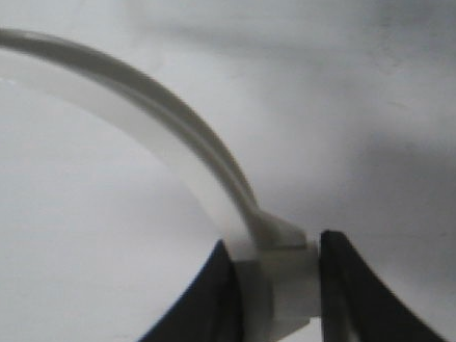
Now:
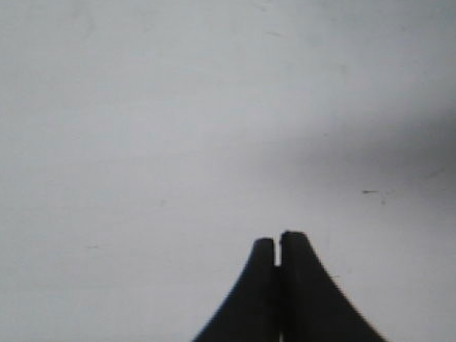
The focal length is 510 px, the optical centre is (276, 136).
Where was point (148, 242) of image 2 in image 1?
hidden
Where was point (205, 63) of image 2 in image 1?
[298, 134]
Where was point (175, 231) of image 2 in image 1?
hidden
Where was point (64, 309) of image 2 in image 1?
out of view
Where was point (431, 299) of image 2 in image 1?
out of view
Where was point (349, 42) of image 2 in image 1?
out of view
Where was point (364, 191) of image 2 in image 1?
out of view
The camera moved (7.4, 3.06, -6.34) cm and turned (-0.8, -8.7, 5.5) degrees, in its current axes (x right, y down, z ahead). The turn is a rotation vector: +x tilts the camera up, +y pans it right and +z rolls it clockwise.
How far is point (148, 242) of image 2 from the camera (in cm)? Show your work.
Match in image 1: hidden, so can't triangulate
Depth ≈ 28.1 cm
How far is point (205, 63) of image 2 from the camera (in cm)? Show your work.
Match in image 1: (298, 134)
Lens distortion: small
Without the rotation = (298, 134) rotated by (0.8, 8.7, -5.5) degrees = (376, 121)
Disparity in x = 376 − 205 = 171 px
Pixels from centre = 376 − 276 = 100 px
Depth = (focal length × move right − pixels from centre × move ahead) / disparity = (510 × 7.4 − 100 × (-6.34)) / 171 = (3774 − (-634)) / 171 = 4408 / 171 = 25.8 cm
